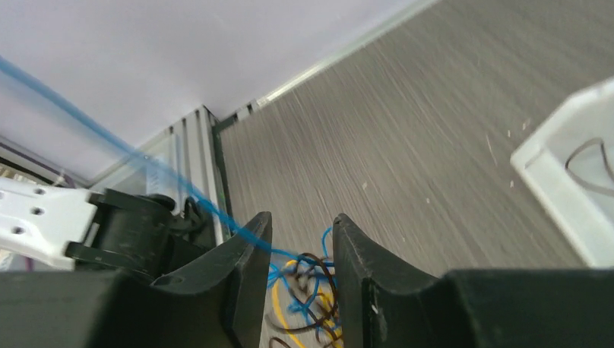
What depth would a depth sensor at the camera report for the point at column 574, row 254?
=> 0.246m
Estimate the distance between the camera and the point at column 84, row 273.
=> 0.034m
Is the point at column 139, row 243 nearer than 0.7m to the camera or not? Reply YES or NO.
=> YES
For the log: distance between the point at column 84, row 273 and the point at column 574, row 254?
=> 0.315m
